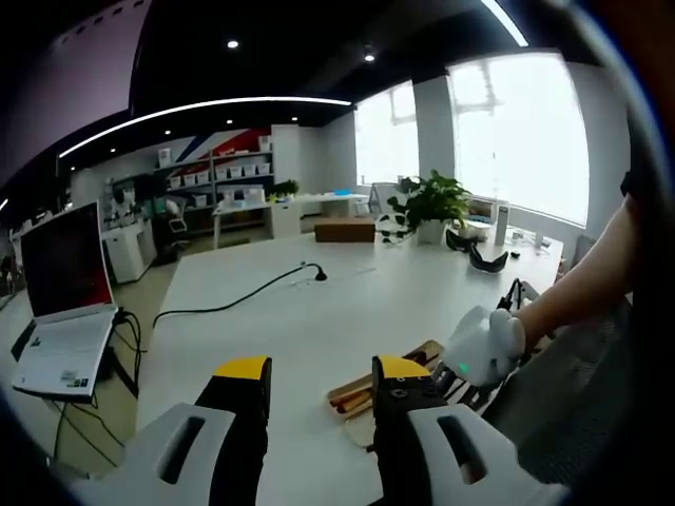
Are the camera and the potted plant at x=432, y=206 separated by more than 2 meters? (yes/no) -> No.
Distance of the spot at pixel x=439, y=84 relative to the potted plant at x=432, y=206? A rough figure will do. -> About 2.65 meters.
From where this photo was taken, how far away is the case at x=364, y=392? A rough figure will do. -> About 0.30 meters.
